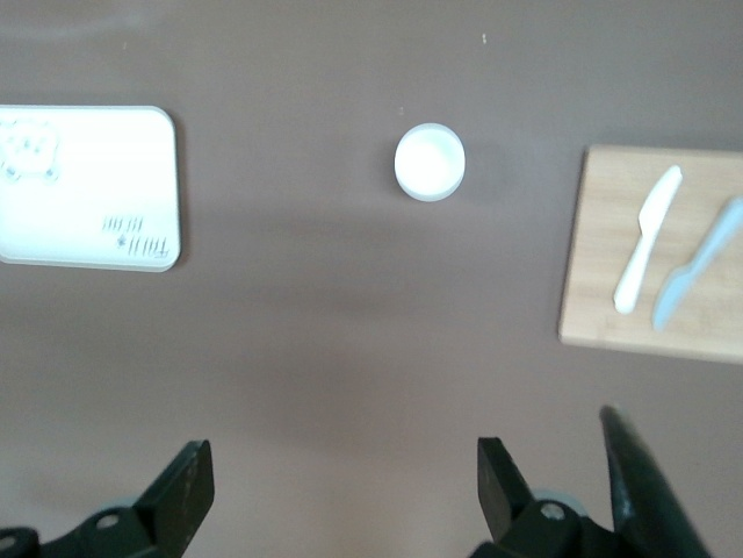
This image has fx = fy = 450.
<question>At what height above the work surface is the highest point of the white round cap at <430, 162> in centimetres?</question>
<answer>approximately 4.7 centimeters</answer>
